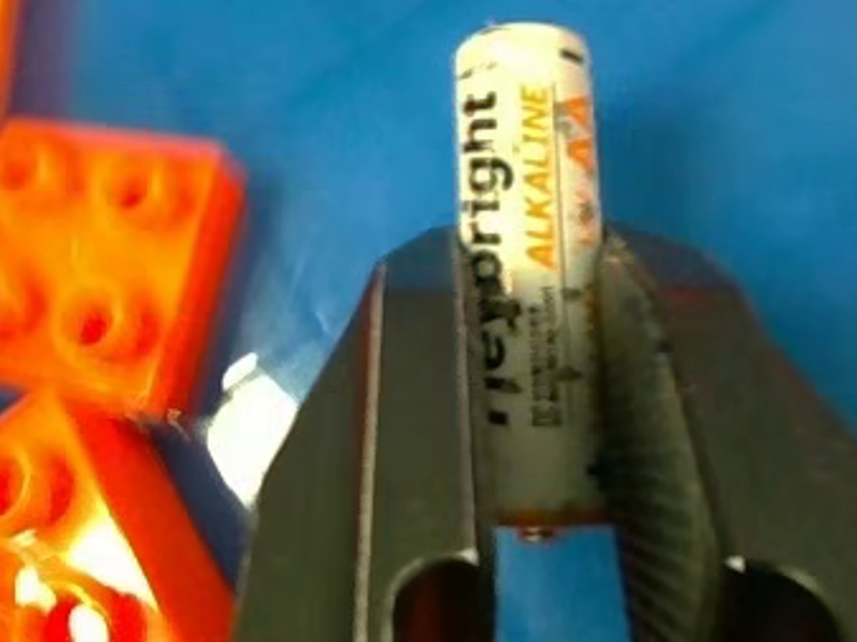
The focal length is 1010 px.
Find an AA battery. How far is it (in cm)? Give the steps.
Pixel: (531, 247)
Edges: (525, 23), (536, 531)
Span in the image = sqrt((536 - 525)^2 + (531 - 23)^2) = 508 px
True span ≈ 4.9 cm
Depth = focal length * true span / span in the image = 1010 * 4.9 / 508 = 9.7 cm
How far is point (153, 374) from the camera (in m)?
0.116
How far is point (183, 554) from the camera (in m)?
0.109
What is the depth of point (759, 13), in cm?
12.5
